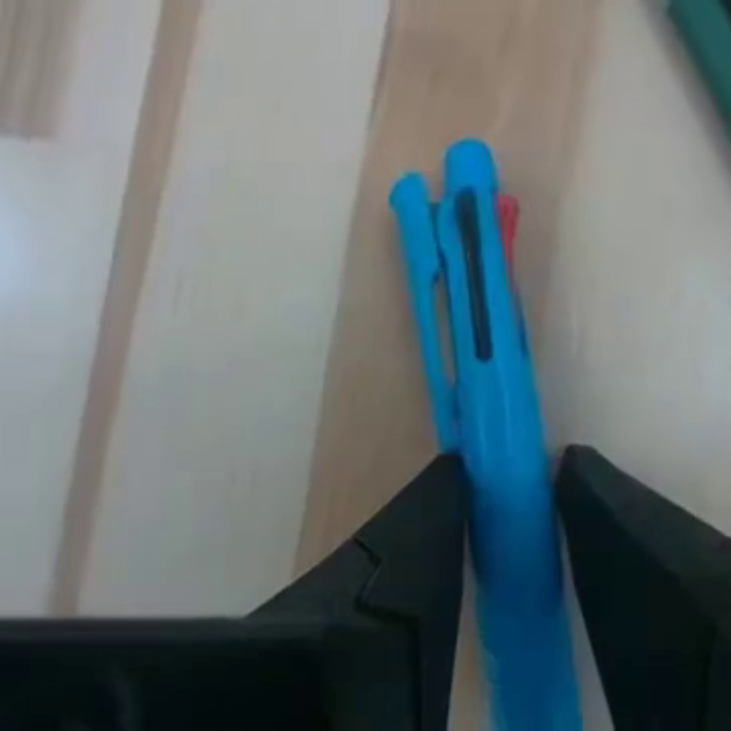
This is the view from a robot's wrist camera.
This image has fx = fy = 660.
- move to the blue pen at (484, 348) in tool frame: 0.6 cm to the left / 2.5 cm up / 0.4 cm back.
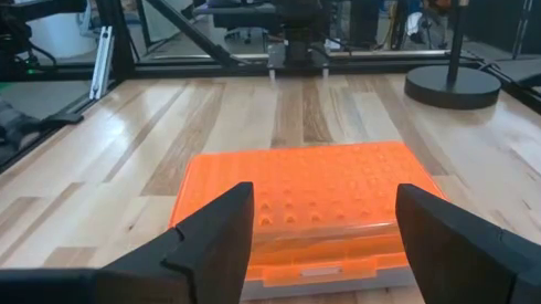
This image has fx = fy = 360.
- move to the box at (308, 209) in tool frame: 0.0 cm to the left / 8.6 cm down / 12.8 cm forward.
